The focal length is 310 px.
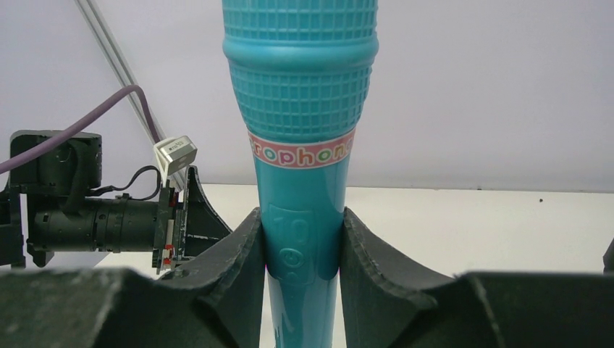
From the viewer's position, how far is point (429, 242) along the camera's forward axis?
520mm

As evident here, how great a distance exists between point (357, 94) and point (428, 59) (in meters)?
0.517

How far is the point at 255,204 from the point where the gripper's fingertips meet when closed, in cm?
62.1

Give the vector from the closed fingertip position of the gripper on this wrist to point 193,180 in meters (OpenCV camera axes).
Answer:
(-0.120, -0.014, 0.183)

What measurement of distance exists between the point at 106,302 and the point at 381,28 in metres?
0.588

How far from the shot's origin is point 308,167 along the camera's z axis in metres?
0.098

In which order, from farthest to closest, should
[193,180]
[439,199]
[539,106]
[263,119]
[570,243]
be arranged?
[439,199] > [539,106] > [570,243] > [193,180] > [263,119]

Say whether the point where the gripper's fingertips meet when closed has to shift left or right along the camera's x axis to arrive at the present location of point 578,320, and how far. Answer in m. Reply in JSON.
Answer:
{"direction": "right", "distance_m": 0.028}

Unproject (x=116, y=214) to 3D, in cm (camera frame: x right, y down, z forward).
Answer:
(-19.7, 3.9, 31.9)

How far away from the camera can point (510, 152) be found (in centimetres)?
56.8

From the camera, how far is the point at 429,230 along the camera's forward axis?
1.776ft

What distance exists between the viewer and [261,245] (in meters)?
0.114

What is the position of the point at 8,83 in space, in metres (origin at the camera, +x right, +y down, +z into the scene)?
(-0.619, -0.192, 0.642)

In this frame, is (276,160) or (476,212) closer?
(276,160)

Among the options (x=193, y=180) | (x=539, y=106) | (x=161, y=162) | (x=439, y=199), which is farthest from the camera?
(x=439, y=199)

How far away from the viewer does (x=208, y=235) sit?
324 millimetres

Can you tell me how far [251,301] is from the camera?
9.4cm

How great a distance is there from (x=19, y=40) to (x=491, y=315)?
0.904 metres

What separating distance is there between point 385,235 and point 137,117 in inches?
28.28

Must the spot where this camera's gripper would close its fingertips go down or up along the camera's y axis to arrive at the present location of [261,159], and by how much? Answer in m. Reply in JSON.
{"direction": "up", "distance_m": 0.024}

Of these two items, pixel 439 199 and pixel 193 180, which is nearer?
pixel 193 180

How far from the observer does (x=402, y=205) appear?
616 mm

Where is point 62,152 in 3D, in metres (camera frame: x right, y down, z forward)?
(-0.226, -0.022, 0.285)

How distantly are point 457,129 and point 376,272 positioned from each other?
586mm

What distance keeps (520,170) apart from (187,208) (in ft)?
1.901

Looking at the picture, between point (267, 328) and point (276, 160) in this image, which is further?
point (267, 328)

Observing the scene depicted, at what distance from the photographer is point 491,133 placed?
1.851 feet
